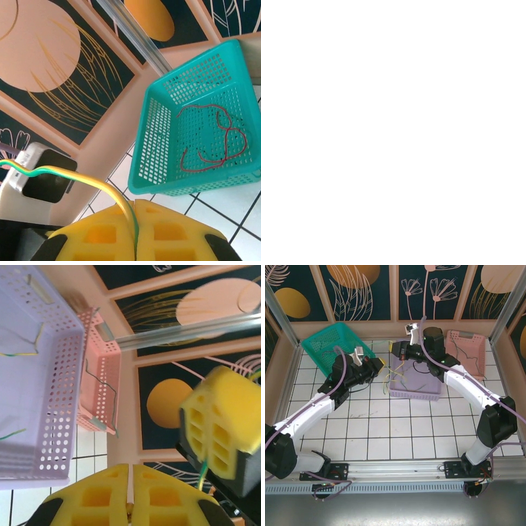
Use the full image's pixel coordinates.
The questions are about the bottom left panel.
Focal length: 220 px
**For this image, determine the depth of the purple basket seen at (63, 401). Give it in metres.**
0.433 metres

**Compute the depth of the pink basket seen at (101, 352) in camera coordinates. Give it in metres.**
0.720 metres

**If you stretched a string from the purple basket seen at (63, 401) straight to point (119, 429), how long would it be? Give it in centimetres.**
39.1 centimetres

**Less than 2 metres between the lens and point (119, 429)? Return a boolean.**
true

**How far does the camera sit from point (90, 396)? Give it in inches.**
25.5 inches

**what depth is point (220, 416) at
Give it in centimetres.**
10.6 centimetres

